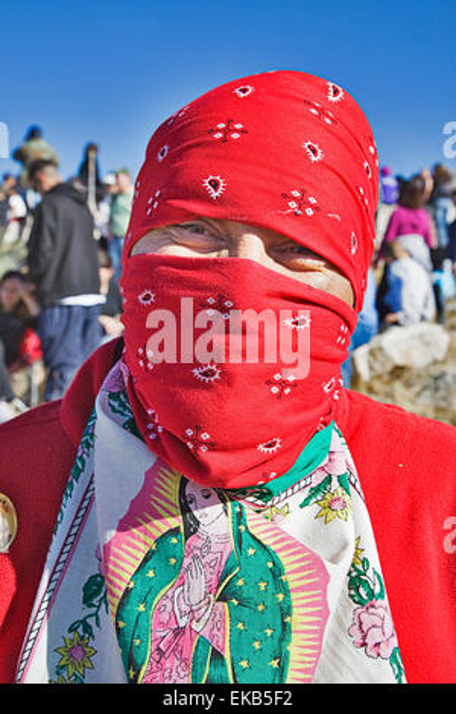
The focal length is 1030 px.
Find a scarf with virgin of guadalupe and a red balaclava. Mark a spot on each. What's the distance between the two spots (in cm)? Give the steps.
Scarf with virgin of guadalupe: pixel (209, 571), depth ≈ 73.9 cm
Red balaclava: pixel (286, 193), depth ≈ 73.9 cm
Offset across the image ≈ 27.6 cm
Depth offset = 73.9 − 73.9 = 0.0 cm
Distance = √(offset across the image² + depth offset²) = √(27.6² + 0.0²) = 27.6 cm
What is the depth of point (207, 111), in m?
0.775
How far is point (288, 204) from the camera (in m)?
0.737
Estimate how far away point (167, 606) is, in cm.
73.2
